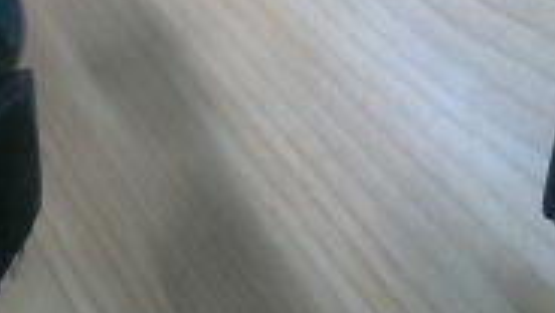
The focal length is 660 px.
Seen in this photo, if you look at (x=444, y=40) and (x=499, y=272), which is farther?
(x=444, y=40)

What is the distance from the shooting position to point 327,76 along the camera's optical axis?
146 mm

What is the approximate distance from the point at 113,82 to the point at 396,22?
2.71 inches

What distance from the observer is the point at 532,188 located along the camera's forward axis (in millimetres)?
127

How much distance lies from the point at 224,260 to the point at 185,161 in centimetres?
2.5

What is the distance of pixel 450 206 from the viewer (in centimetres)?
12.8

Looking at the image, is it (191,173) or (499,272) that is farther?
(191,173)

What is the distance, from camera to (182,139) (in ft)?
0.479

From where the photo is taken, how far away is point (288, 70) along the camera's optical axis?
14.9 centimetres

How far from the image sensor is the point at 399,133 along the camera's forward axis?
5.39 inches

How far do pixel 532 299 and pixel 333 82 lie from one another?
5.8 cm

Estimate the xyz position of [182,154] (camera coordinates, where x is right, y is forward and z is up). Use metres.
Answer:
(-0.021, 0.144, 0.000)

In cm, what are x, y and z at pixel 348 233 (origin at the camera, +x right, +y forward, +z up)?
(1.3, 12.9, -1.4)

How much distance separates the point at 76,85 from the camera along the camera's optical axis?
0.159 meters

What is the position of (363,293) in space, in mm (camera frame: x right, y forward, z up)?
(15, 124, -24)

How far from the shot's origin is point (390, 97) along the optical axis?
0.463 ft

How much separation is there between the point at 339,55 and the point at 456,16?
0.090ft

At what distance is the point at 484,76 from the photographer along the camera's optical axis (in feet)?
0.457

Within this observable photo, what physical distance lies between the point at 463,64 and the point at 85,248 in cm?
8.9

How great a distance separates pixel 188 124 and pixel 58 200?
0.033m
